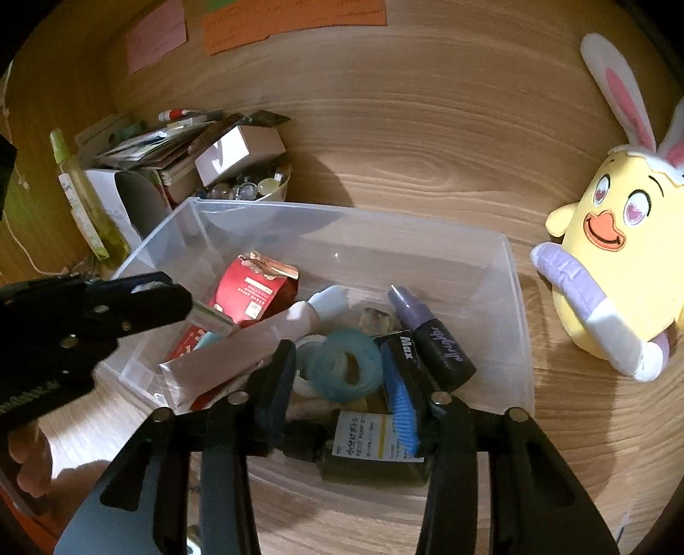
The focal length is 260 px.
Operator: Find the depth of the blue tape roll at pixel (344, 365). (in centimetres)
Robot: 13 centimetres.
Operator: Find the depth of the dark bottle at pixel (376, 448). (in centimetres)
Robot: 10 centimetres.
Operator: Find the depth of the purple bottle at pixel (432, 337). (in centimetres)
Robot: 15 centimetres.
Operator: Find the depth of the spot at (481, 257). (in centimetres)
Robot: 16 centimetres.
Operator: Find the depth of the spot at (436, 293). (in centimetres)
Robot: 20 centimetres.
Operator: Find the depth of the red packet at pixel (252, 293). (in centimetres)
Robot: 19 centimetres.
